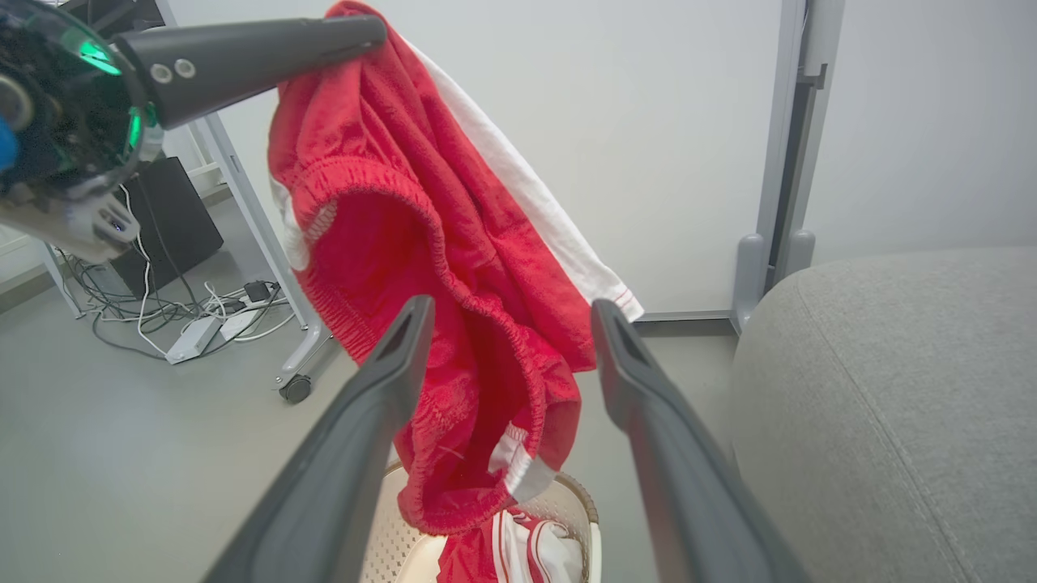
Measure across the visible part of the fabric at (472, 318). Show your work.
Physical size ≈ 18.6 cm
Opposite edges: (341, 66), (554, 475)
Size in the image = √((554 − 341)² + (475 − 66)²) = 461 px
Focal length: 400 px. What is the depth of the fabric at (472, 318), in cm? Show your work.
Distance = focal length × physical size / size in the image = 400 × 18.6 / 461 = 16.1 cm
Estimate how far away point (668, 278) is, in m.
0.77
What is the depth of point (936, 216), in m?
0.61
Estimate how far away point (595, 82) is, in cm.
60.3
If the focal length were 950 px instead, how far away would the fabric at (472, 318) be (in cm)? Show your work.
Distance = focal length × physical size / size in the image = 950 × 18.6 / 461 = 38.3 cm
